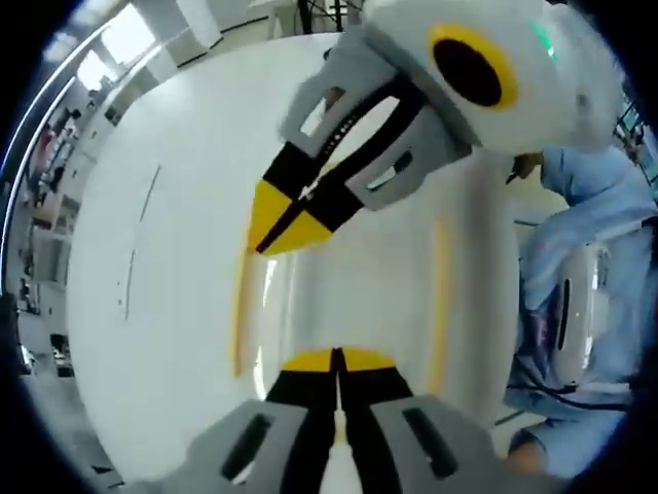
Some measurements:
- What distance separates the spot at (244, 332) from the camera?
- 20.3 centimetres.
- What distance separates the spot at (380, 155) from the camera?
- 9.3 centimetres.
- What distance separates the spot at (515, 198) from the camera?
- 22.7 centimetres.
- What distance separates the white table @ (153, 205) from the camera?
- 26.4 centimetres.
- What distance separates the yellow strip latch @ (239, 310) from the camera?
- 21.0 centimetres.
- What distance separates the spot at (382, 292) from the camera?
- 20.0 centimetres.
